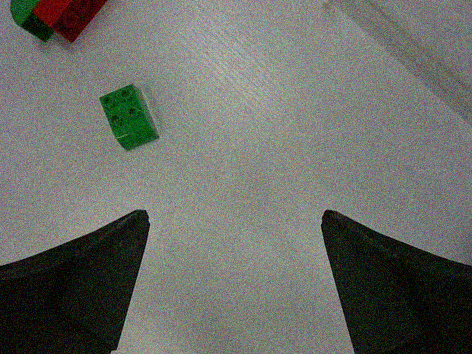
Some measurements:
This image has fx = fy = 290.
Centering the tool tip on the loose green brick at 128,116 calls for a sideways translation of 8.8 cm to the left.
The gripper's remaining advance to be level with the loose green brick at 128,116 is 11.3 cm.
